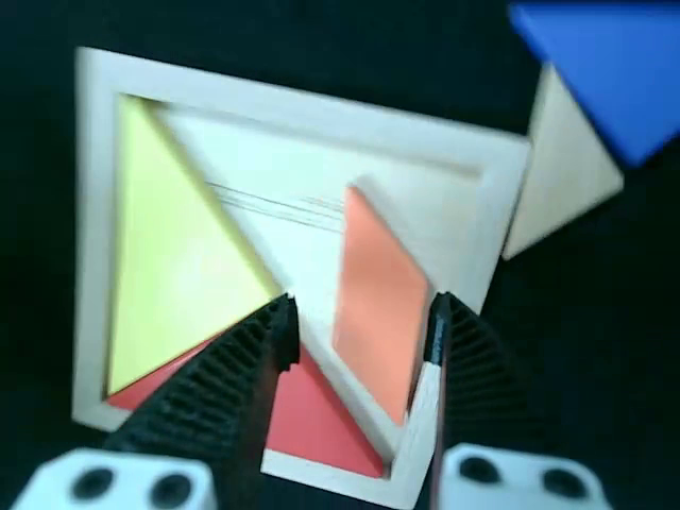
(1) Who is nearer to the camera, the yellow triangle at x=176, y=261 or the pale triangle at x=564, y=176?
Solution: The pale triangle
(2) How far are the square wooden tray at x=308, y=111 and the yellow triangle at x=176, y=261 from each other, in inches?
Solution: 2.5 inches
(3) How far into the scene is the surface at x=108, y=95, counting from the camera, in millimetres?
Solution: 141 millimetres
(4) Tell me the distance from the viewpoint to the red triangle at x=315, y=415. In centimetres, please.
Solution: 15.8 centimetres
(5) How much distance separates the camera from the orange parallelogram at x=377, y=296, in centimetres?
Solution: 14.8 centimetres
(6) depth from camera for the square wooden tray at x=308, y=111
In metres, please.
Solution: 0.134 metres
